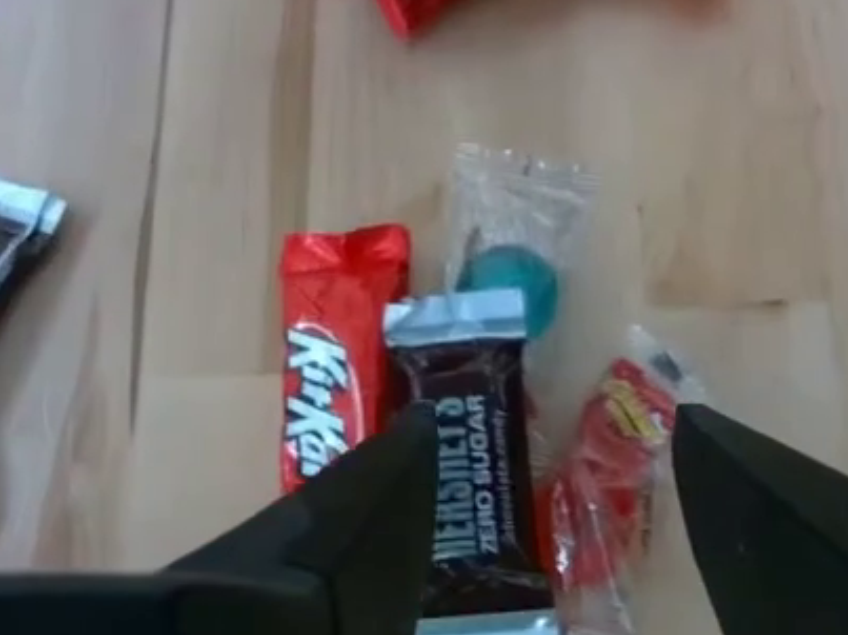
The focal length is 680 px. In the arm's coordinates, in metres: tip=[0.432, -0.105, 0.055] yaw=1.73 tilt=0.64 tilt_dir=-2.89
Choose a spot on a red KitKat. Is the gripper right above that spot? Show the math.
Red KitKat: pixel (329, 356)
Spot straight below the gripper: (556, 455)
Error right in the picture ≈ -0.052 m
Error up in the picture ≈ 0.022 m
Picture right, in the arm's axes = (cos(yaw), sin(yaw)) = (cos(1.73), sin(1.73)) = (-0.159, 0.987)
Picture up, in the arm's axes = (-sin(yaw), cos(yaw)) = (-0.987, -0.159)
Move = error right × picture right + error up × picture up = -0.052 × (-0.159, 0.987) + 0.022 × (-0.987, -0.159) = (-0.013, -0.055) m
Goal = tip + move = (0.432, -0.105) + (-0.013, -0.055) = (0.419, -0.160) m
Distance to move = √((-0.013)² + (-0.055)²) = 0.057 m
Lined up (within 0.02 m)? 0.057 ≥ 0.02, so no
